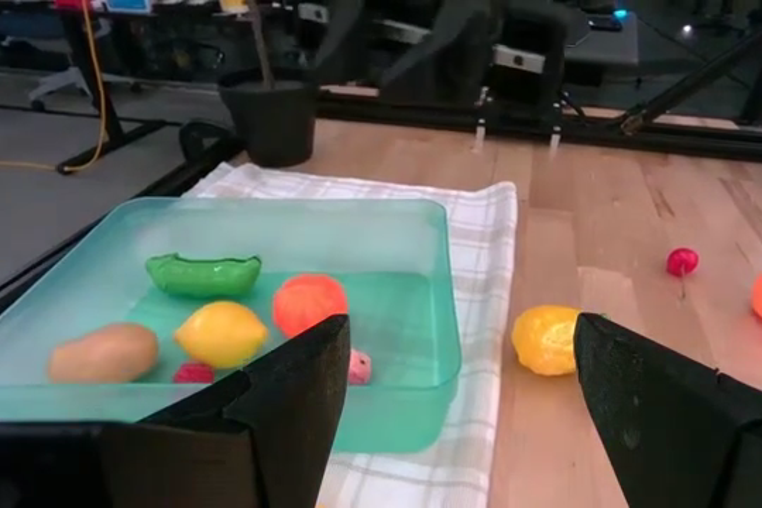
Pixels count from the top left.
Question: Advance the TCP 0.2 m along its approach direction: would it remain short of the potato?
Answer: no

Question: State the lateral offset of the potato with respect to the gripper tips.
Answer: 0.196 m to the left

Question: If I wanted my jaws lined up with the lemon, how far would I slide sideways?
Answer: 0.135 m to the left

